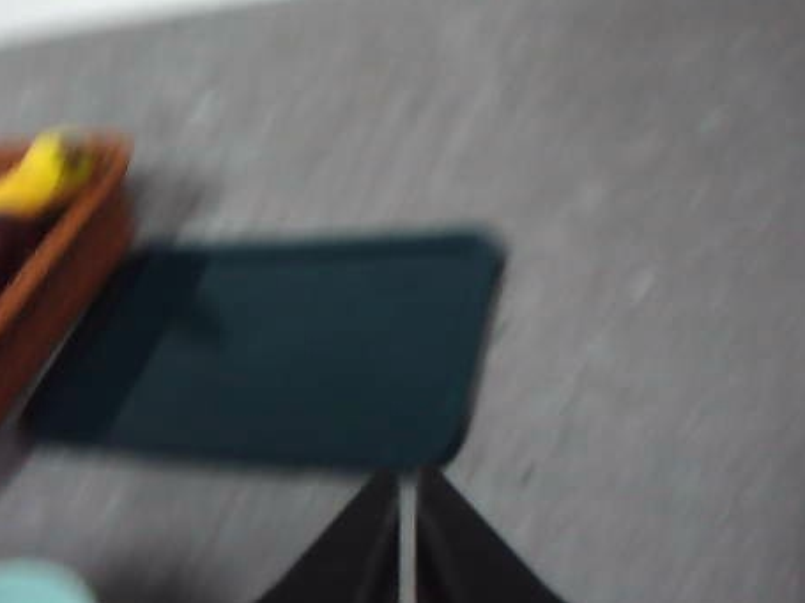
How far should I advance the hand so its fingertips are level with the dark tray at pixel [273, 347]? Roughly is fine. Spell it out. Thirty centimetres.
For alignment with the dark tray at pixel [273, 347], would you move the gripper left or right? Left.
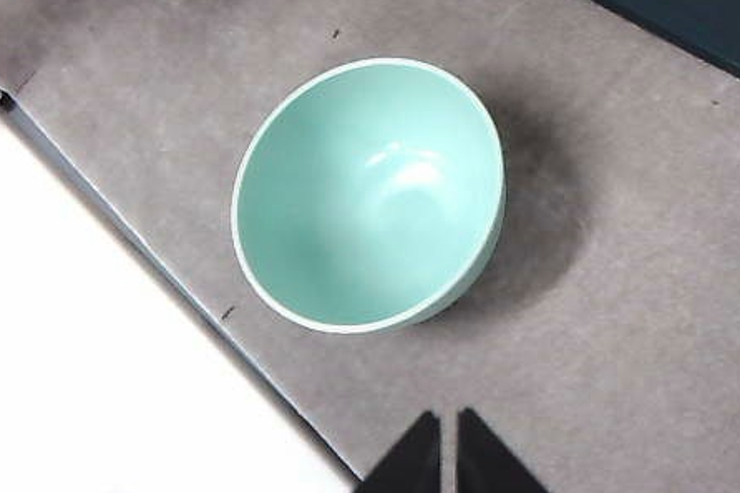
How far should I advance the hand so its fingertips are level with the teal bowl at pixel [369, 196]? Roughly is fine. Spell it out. Twenty-four centimetres.
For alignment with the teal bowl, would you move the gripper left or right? Left.
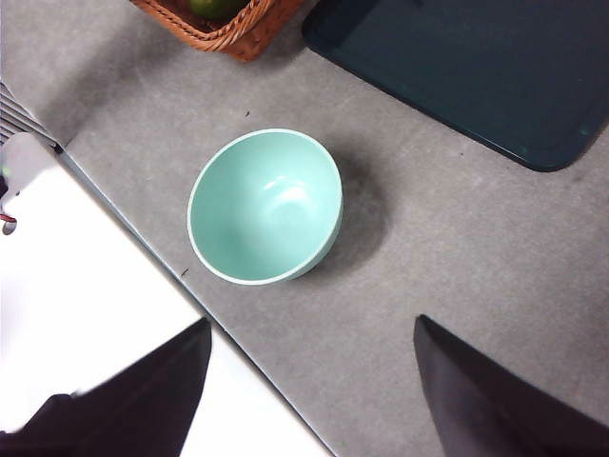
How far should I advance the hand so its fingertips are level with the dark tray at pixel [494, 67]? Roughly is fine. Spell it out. Twenty-six centimetres.
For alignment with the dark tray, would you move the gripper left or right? Right.
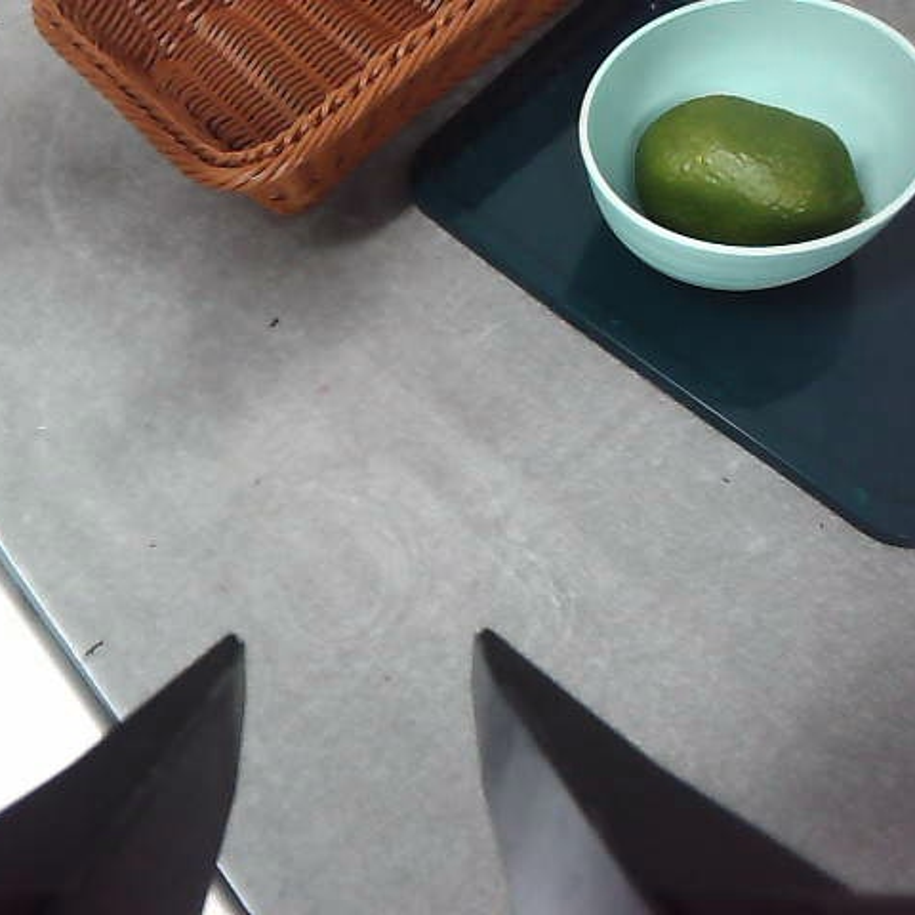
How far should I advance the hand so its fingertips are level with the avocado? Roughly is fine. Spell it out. Twenty-one centimetres.
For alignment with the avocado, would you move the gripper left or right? Right.
